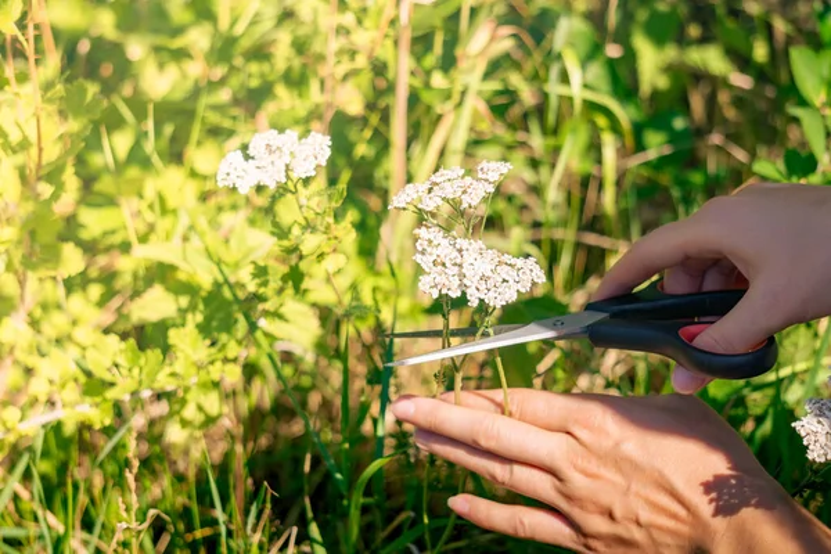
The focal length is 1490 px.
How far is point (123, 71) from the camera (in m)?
1.02
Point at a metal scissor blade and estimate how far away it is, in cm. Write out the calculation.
Location: (514, 337)
Endpoints: (387, 364), (605, 315)
Apparent size = sqrt((605 - 387)**2 + (364 - 315)**2) = 223 px
Actual size ~ 11.3 cm
Distance from the camera = focal length * actual size / apparent size = 1490 * 11.3 / 223 = 75.5 cm
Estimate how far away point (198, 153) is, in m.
0.93
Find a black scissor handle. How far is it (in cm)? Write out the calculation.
Location: (682, 346)
Endpoints: (589, 326), (772, 366)
Apparent size = sqrt((772 - 589)**2 + (366 - 326)**2) = 187 px
Actual size ~ 9.0 cm
Distance from the camera = focal length * actual size / apparent size = 1490 * 9.0 / 187 = 71.7 cm
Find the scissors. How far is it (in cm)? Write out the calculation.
Location: (628, 333)
Endpoints: (395, 333), (774, 338)
Apparent size = sqrt((774 - 395)**2 + (338 - 333)**2) = 379 px
Actual size ~ 18.9 cm
Distance from the camera = focal length * actual size / apparent size = 1490 * 18.9 / 379 = 74.3 cm
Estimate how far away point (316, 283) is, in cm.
88.5
